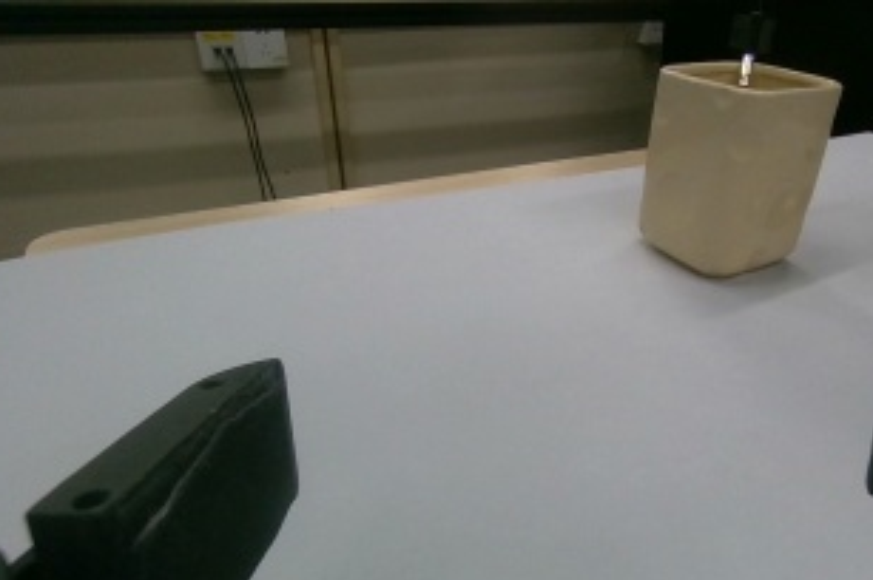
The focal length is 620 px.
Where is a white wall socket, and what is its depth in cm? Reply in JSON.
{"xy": [257, 46], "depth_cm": 126.4}
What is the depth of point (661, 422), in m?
0.256
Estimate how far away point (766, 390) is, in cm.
27.6
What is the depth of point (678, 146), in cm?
34.7
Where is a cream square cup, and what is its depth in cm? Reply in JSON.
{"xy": [740, 135], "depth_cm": 31.7}
